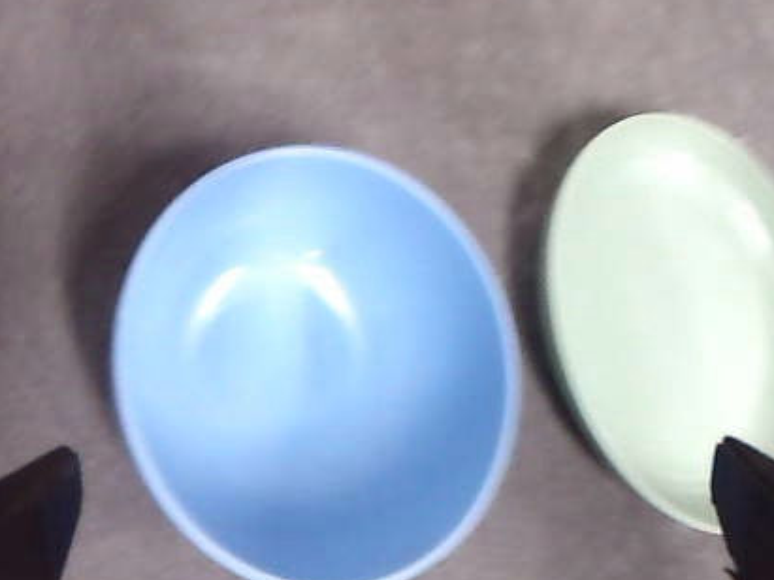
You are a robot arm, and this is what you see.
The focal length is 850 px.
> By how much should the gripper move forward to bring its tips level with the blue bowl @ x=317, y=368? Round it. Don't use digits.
seventeen centimetres
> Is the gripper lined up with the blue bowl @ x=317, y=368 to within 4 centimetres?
no
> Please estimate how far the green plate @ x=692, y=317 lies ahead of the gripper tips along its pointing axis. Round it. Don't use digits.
twenty-nine centimetres
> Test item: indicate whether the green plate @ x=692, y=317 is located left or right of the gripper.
right
